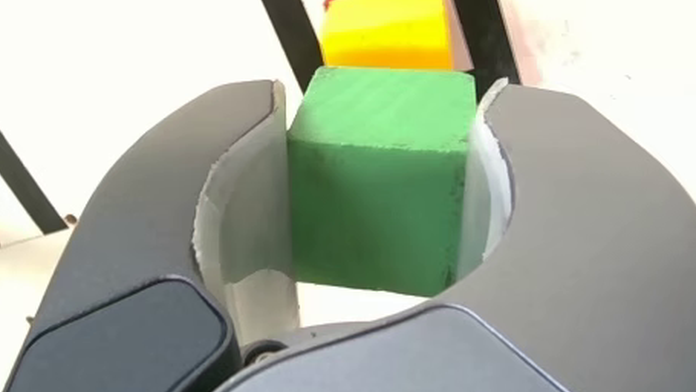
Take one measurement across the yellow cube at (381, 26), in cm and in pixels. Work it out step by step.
Actual span ≈ 4.0 cm
Edges: (323, 26), (447, 26)
Apparent span = 447 - 323 = 124 px
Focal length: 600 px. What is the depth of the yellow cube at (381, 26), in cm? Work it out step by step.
Depth = focal length * actual span / apparent span = 600 * 4.0 / 124 = 19.4 cm
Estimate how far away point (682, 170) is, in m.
0.278
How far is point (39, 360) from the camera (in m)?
0.066
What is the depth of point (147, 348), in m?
0.066
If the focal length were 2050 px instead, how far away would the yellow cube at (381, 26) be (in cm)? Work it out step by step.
Depth = focal length * actual span / apparent span = 2050 * 4.0 / 124 = 66.1 cm
